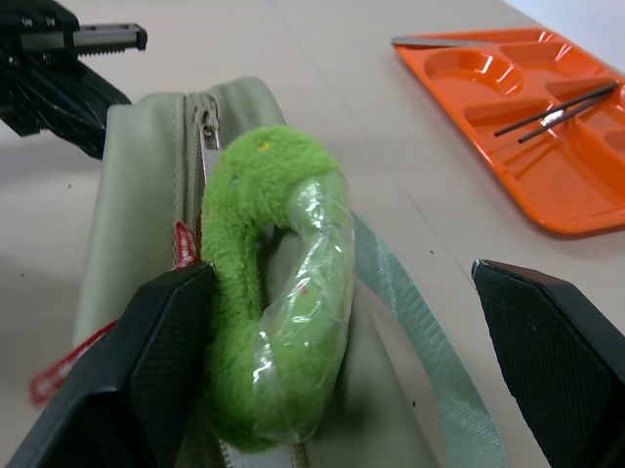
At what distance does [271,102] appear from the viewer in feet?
0.527

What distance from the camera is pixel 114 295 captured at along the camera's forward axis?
0.322 feet

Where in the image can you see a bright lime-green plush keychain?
(278,282)

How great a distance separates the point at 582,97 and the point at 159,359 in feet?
1.710

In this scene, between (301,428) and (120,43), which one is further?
(120,43)

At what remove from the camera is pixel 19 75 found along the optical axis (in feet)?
0.561

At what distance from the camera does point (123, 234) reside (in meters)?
0.107

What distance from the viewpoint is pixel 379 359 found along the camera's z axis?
0.095m

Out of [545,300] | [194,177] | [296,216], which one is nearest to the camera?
[545,300]

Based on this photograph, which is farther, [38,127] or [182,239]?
[38,127]

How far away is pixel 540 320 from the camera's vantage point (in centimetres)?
7.2

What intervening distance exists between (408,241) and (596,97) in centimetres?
32.6

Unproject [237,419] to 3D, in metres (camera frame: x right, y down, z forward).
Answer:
(-0.015, 0.037, 0.078)

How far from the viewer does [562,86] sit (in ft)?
1.464

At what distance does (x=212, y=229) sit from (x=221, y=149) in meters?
0.040

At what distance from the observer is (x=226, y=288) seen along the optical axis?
0.098m

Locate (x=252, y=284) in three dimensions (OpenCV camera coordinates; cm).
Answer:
(-1.5, 1.3, 10.1)

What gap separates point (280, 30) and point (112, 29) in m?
0.380
